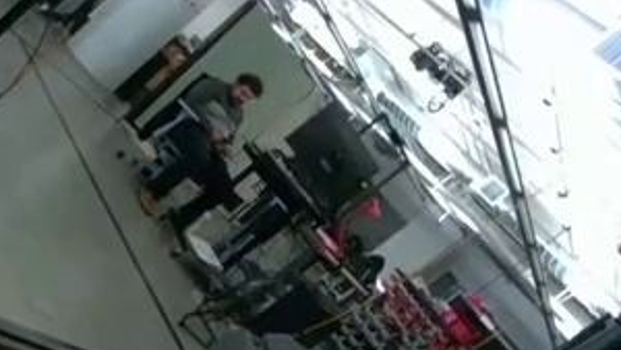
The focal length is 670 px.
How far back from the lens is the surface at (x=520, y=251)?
380.5 centimeters

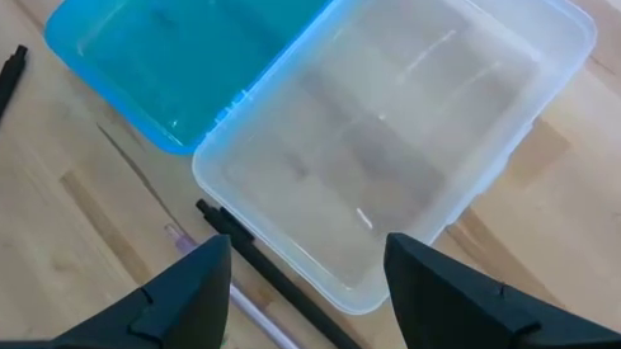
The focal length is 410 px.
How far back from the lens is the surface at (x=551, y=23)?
27.9 centimeters

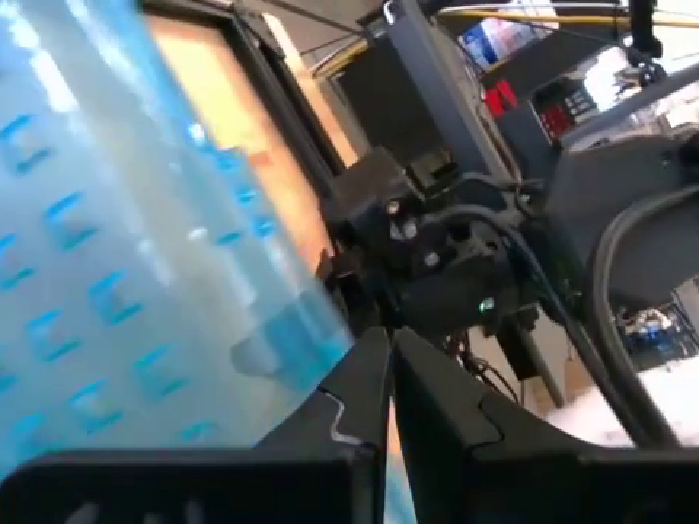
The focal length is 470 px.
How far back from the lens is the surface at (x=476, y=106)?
89.1 centimeters

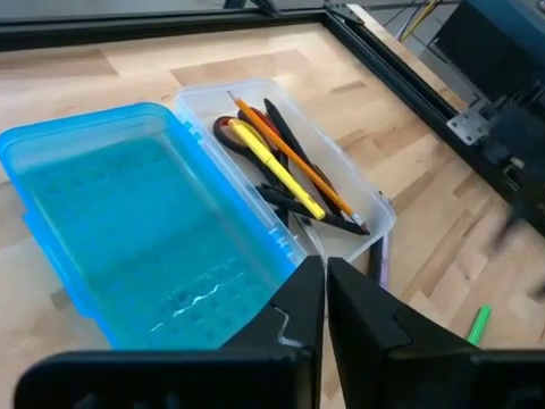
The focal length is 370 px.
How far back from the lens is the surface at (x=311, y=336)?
6.2 centimeters

